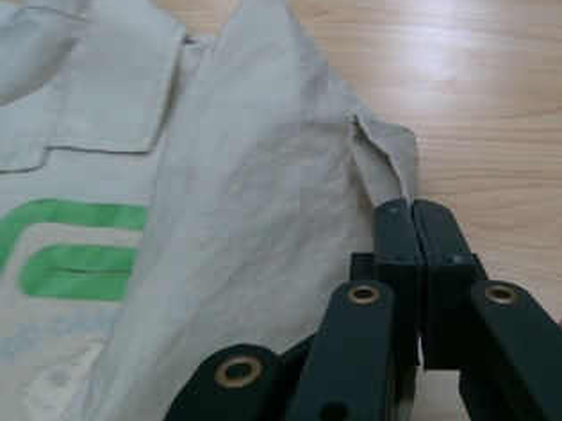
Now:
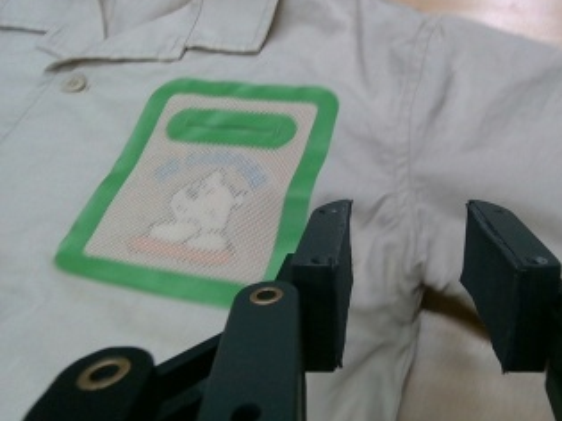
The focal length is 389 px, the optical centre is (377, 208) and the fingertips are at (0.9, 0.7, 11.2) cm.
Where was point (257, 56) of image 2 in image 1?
[149, 155]
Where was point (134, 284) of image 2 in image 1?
out of view
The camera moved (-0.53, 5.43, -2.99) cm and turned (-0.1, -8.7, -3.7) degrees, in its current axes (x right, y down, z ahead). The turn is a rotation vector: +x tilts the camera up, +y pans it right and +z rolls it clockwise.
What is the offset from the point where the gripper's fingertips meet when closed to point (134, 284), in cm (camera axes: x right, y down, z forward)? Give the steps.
In image 1: out of view, so can't triangulate
Depth by eye ≈ 13.3 cm
Right of the camera = (x - centre x) · depth / focal length = (134 - 377) · 13.3 / 389 = -8.3 cm
Down from the camera = (y - centre y) · depth / focal length = (284 - 208) · 13.3 / 389 = 2.6 cm
From the fingertips = (right, down, depth) - fingertips = (-8.3, 2.6, 13.3) - (0.9, 0.7, 11.2) = (-9.2, 1.9, 2.1) cm
Between the fingers? no
